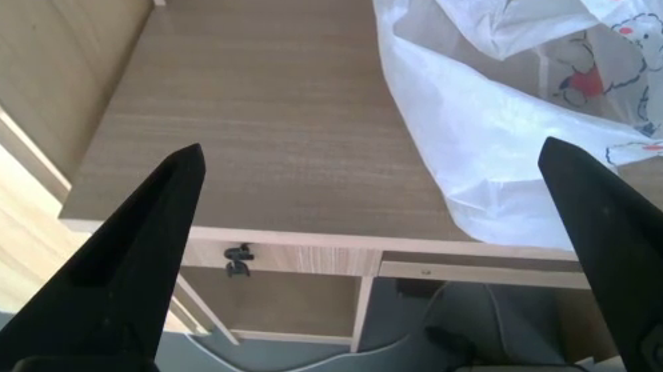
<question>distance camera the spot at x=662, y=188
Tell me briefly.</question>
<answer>The distance between the lens and the spot at x=662, y=188 is 456 mm.</answer>
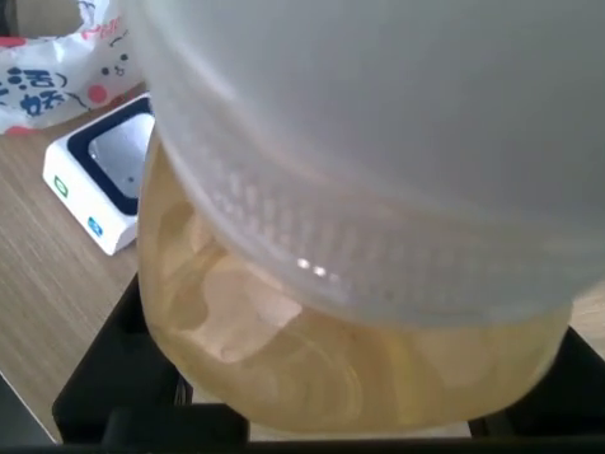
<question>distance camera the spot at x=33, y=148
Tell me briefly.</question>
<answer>The distance between the lens and the spot at x=33, y=148 is 368 mm.</answer>
